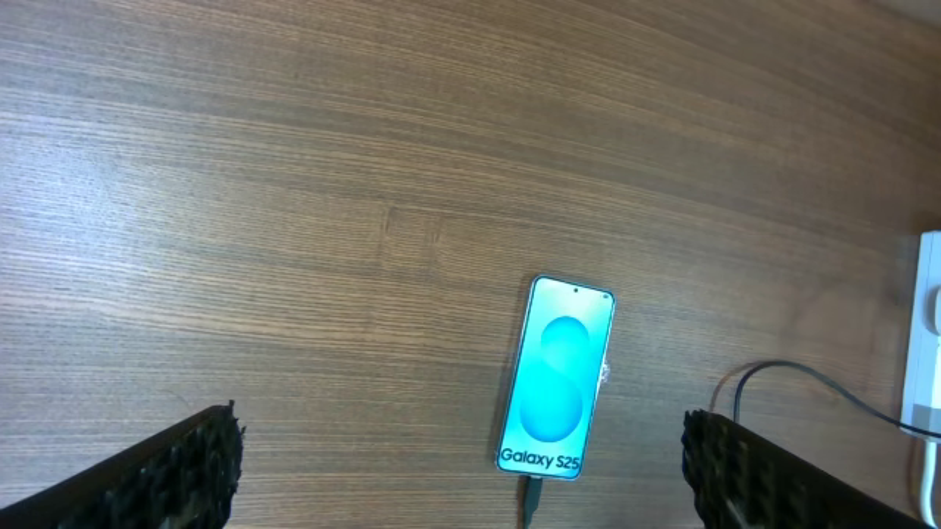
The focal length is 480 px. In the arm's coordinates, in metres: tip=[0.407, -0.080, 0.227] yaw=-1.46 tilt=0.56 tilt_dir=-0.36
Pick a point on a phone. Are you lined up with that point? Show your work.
Phone: at (569, 309)
Going straight down, the gripper lands at: (373, 327)
Offset right in the image: about 0.144 m
Offset up in the image: about 0.012 m
Image right, in the arm's axes = (cos(yaw), sin(yaw)) = (cos(-1.46), sin(-1.46)) = (0.111, -0.994)
Image up, in the arm's axes = (-sin(yaw), cos(yaw)) = (0.994, 0.111)
Move = offset right * image right + offset up * image up = 0.144 * (0.111, -0.994) + 0.012 * (0.994, 0.111) = (0.028, -0.142) m
Goal = tip + move = (0.407, -0.080) + (0.028, -0.142) = (0.435, -0.222) m
Length of the move = sqrt(0.028^2 + (-0.142)^2) = 0.145 m
Lined up (within 0.02 m)? 0.145 >= 0.02, so no
